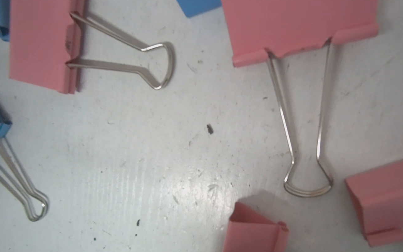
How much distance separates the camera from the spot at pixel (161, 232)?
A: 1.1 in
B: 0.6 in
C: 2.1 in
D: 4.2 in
D
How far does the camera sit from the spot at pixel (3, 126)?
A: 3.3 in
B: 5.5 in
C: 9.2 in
B
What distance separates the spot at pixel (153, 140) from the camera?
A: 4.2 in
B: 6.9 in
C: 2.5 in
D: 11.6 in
A
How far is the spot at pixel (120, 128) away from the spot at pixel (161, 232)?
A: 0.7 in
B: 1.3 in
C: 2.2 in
C
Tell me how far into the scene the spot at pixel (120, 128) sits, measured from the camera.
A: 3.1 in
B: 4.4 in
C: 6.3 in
B
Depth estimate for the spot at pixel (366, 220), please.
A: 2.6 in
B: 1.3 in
A
